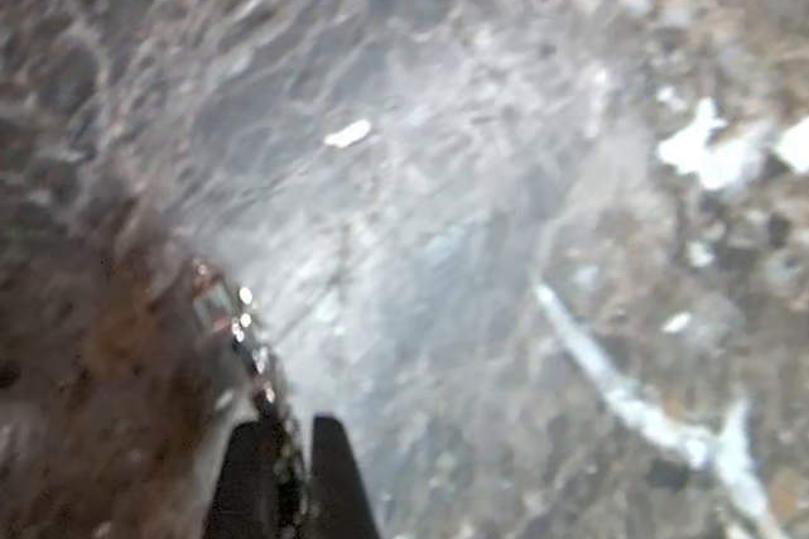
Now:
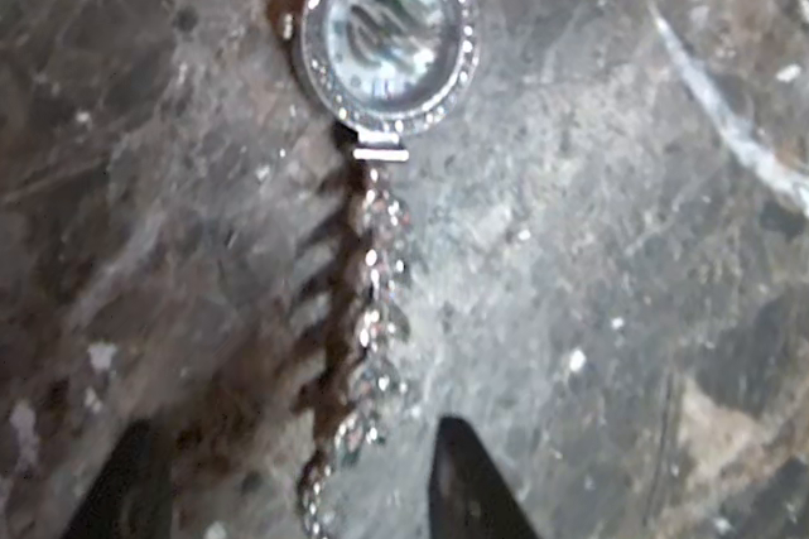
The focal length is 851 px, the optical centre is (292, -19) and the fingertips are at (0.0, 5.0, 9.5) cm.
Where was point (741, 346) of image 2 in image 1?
out of view
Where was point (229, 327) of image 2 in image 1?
out of view
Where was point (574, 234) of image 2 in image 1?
[452, 531]
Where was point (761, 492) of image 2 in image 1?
out of view
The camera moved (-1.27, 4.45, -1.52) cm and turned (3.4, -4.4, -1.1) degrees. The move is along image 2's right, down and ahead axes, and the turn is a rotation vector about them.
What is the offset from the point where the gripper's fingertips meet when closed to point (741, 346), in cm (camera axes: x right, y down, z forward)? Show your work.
In image 1: out of view, so can't triangulate
Depth by eye ~ 13.5 cm
Right of the camera ~ 7.1 cm
Down from the camera ~ 5.4 cm
From the fingertips = (right, down, depth) - fingertips = (7.1, 5.4, 13.5) - (0.0, 5.0, 9.5) = (7.1, 0.4, 4.0) cm
Between the fingers? no
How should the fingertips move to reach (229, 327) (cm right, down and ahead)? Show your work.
In image 1: out of view, so can't triangulate
Depth by eye ~ 11.6 cm
Right of the camera ~ -0.9 cm
Down from the camera ~ 4.4 cm
From the fingertips = (right, down, depth) - fingertips = (-0.9, 4.4, 11.6) - (0.0, 5.0, 9.5) = (-0.9, -0.6, 2.1) cm
Between the fingers? no
